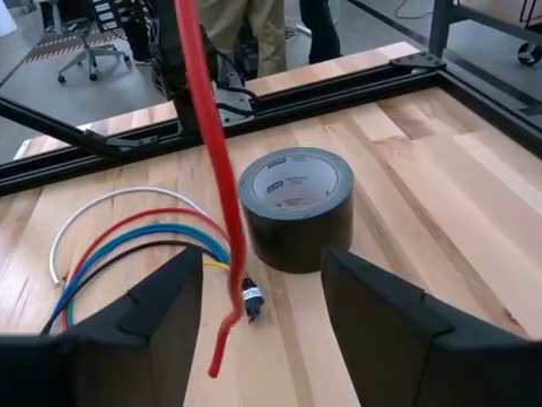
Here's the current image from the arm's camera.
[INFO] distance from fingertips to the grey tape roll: 0.28 metres
